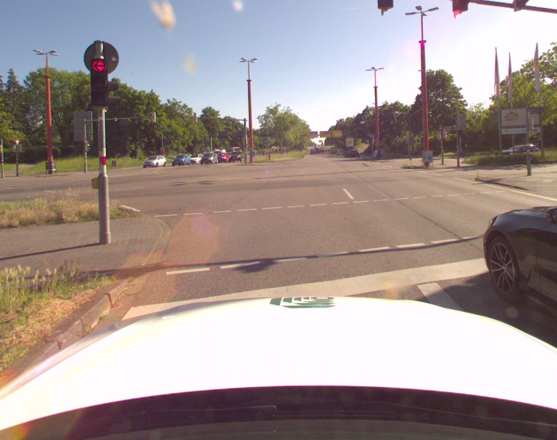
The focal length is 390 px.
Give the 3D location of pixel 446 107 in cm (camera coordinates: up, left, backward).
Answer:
(1737, -2667, -5869)

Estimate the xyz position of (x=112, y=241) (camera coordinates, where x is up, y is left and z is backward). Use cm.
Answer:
(-33, 290, -726)

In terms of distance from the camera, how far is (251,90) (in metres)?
46.5

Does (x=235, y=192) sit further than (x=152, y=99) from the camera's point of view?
No

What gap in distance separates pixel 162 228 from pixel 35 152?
202ft

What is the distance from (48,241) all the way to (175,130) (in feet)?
240

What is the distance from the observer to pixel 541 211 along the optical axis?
3028mm

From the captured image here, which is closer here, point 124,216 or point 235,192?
point 124,216

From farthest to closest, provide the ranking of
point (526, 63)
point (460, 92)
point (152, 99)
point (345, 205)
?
point (152, 99)
point (460, 92)
point (526, 63)
point (345, 205)

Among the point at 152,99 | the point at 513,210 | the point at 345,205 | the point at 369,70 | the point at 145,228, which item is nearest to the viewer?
the point at 513,210

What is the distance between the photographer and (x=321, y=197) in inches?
501

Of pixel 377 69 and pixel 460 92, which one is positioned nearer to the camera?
pixel 377 69

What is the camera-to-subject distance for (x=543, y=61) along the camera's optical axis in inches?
1343

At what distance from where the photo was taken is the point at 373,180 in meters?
19.0

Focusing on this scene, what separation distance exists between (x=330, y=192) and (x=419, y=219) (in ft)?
18.7

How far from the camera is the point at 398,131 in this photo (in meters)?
71.8

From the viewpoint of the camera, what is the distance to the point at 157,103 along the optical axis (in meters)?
65.6

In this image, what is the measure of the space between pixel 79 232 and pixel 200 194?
21.6 feet

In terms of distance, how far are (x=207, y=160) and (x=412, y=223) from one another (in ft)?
147

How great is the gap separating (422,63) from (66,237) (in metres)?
29.6

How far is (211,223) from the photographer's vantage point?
886 cm

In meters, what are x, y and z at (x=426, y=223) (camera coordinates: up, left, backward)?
(-0.06, -3.10, -8.17)

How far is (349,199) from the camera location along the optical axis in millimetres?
12068
